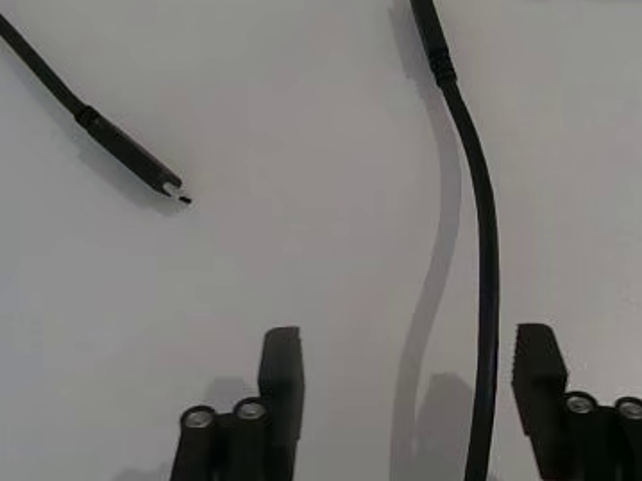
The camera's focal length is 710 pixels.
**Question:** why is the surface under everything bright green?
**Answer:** it isn't green, the surface is a plain pale grey or white.

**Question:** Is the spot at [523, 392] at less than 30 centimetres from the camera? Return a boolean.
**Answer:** True

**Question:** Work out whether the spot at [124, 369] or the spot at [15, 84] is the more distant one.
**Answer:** spot at [15, 84]

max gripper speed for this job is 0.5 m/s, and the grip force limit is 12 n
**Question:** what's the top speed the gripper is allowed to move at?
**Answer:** 0.5 m/s

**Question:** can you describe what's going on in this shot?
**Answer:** two dark cords lie over a plain, pale surface, one coming in from the left and one running down the right half. a pair of black gripper fingers reaches in from the bottom, and soft shadows fall on the surface.

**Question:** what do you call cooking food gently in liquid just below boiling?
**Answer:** simmering

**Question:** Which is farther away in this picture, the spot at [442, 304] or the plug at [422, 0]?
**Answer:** plug at [422, 0]

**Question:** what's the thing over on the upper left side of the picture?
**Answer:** it's the end of a cable with a small connector on its tip.

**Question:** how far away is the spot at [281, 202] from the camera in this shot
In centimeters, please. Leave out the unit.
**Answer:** 20.5

